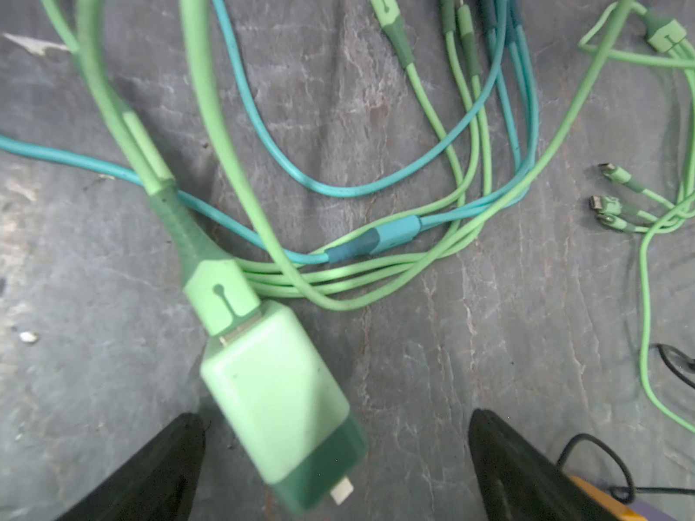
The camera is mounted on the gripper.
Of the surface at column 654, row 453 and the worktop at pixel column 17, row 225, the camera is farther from the surface at column 654, row 453.
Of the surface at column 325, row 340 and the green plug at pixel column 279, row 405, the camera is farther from the surface at column 325, row 340.
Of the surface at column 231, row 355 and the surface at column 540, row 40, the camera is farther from the surface at column 540, row 40.
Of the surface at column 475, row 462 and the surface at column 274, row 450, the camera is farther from the surface at column 475, row 462.
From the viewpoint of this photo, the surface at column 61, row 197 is 85mm away.
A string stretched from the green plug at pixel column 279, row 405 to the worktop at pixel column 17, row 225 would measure 90mm.
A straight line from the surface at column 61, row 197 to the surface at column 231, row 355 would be 72mm long.
